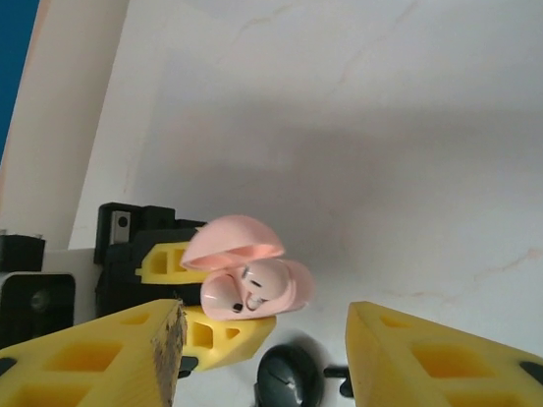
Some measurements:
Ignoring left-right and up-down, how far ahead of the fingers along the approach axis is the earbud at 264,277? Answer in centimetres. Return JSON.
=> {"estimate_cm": 3.6}
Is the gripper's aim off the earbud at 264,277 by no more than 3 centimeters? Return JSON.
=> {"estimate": true}
